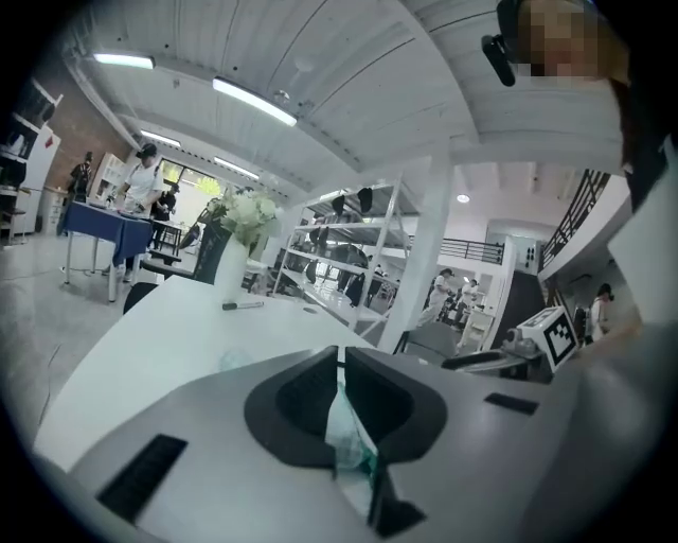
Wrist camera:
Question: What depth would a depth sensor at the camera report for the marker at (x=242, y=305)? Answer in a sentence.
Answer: Relative to the camera, the marker at (x=242, y=305) sits at a depth of 41.0 cm.

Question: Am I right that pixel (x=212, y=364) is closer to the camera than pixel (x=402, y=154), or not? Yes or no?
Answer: Yes

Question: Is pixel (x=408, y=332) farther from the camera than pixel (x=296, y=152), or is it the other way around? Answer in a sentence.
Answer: Between pixel (x=408, y=332) and pixel (x=296, y=152), the one lying at greater depth is pixel (x=296, y=152).

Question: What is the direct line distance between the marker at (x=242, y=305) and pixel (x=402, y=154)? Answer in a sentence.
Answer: The actual distance between the marker at (x=242, y=305) and pixel (x=402, y=154) is close to 268.7 cm.

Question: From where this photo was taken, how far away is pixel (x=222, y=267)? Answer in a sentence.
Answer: Pixel (x=222, y=267) lies at roughly 35.2 cm from the camera.

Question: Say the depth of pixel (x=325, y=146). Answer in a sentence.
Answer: Pixel (x=325, y=146) is at a depth of 213.7 cm.

